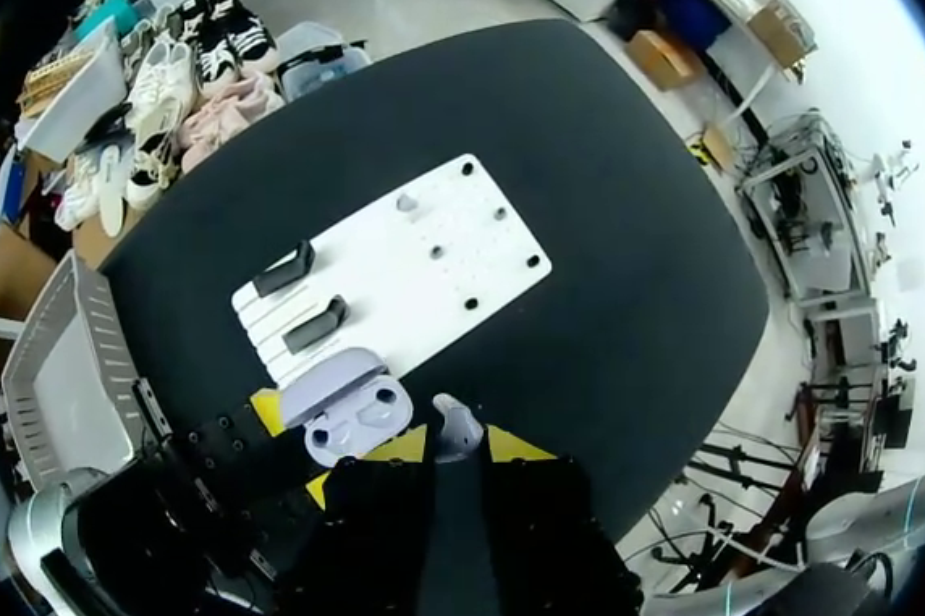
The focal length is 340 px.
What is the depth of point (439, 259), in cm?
33.1
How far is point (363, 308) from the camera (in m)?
0.312
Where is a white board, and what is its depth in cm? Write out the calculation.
Position in the image: (406, 290)
Opposite edges: (345, 221), (434, 354)
Size in pixels = √((434 − 345)² + (354 − 221)²) = 160 px
Actual size ≈ 15.8 cm
Depth = focal length × actual size / size in pixels = 340 × 15.8 / 160 = 33.6 cm
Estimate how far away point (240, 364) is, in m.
0.288
